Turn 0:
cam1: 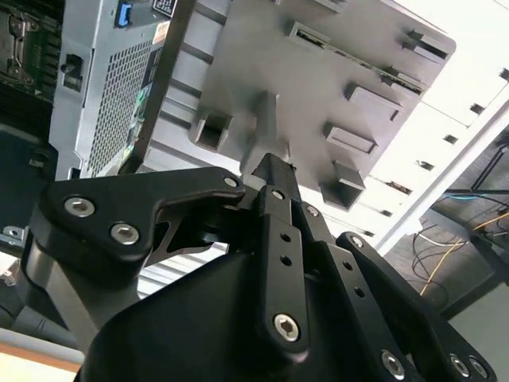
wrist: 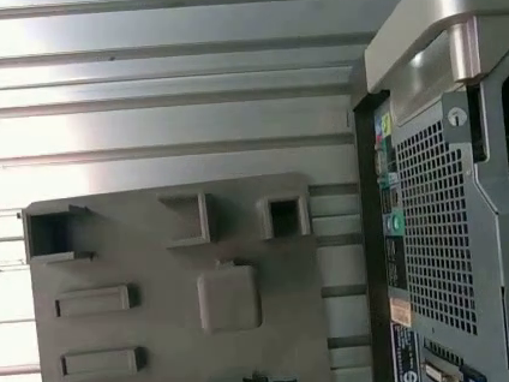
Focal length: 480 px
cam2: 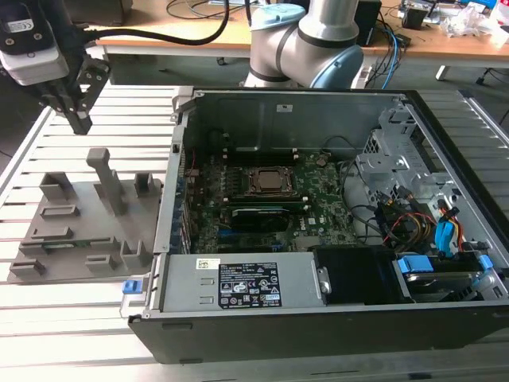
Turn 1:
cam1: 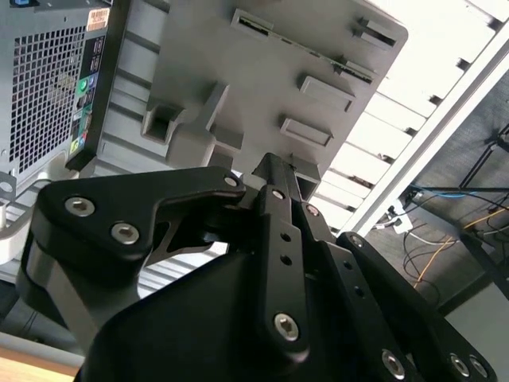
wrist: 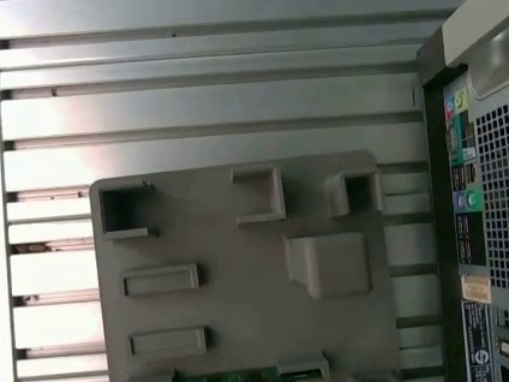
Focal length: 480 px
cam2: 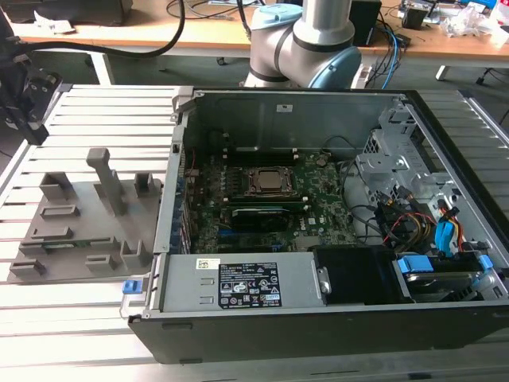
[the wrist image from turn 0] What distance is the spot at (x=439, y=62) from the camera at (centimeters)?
25.2 centimetres
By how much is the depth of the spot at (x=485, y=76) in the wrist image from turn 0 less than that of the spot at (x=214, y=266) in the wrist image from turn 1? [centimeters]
12.3 centimetres
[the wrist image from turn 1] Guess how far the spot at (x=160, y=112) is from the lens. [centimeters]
36.8 centimetres
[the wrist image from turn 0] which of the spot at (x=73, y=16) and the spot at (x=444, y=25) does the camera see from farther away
The spot at (x=73, y=16)
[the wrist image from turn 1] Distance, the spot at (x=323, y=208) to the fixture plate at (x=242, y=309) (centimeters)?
9.6 centimetres
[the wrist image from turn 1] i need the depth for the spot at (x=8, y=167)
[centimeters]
35.8 centimetres
